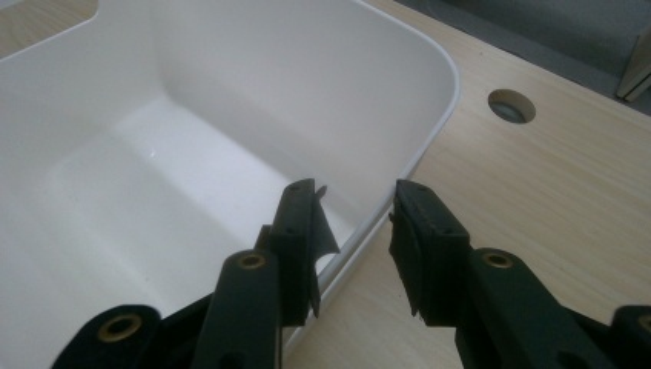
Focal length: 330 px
camera range to the spot at pixel (165,219): 0.256 m
sensor-to-spot at pixel (524,54) distance: 1.351 m
the spot at pixel (69,237) or the spot at pixel (621,111) nearer camera: the spot at pixel (69,237)
the spot at pixel (528,63) vs the spot at pixel (189,22) closest: the spot at pixel (189,22)
the spot at pixel (490,243) range from camera: 0.260 m
Euclidean distance the spot at pixel (189,22) to the spot at pixel (524,54): 1.481 m
3D dist the spot at pixel (490,243) to the spot at pixel (621,111): 0.236 m
